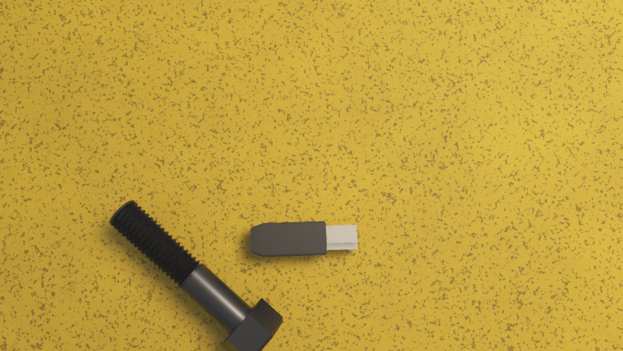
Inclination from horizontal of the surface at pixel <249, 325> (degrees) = 0
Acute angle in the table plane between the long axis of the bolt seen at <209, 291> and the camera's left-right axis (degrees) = 41
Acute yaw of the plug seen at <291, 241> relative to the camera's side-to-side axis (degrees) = 2
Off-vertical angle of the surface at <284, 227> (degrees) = 87
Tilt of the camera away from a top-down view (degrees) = 6
